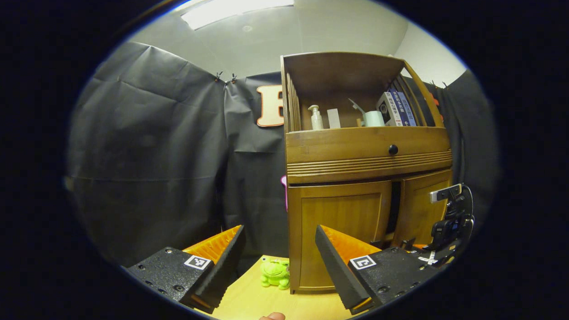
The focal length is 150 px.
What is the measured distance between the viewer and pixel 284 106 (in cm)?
41.5

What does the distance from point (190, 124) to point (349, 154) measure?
61.7cm

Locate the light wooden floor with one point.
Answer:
(254, 300)

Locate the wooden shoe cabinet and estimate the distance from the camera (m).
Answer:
(364, 177), 0.302 m

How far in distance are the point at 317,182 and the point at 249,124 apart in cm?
62.5

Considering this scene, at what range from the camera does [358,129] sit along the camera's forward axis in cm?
31.8

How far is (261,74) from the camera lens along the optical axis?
35.21 inches

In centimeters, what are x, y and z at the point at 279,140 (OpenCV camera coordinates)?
(-2.8, -11.5, 74.8)

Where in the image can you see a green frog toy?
[274, 272]

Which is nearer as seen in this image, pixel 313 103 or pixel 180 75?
pixel 180 75

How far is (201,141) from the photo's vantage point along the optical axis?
566 mm

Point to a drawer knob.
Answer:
[393, 149]

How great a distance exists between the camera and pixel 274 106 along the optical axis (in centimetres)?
82.7

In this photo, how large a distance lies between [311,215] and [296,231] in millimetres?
65

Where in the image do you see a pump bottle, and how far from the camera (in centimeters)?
(316, 118), 58.9 centimeters

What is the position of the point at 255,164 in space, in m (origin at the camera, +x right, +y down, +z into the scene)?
(-0.148, 0.026, 0.728)

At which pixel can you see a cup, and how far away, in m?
(374, 118), 0.455 m

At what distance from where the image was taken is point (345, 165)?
318 mm

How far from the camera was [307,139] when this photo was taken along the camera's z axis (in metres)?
0.349

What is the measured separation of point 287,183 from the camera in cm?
35.8

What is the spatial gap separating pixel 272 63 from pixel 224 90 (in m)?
0.630

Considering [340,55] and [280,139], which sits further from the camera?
[280,139]

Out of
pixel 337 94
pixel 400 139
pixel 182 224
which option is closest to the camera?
pixel 400 139
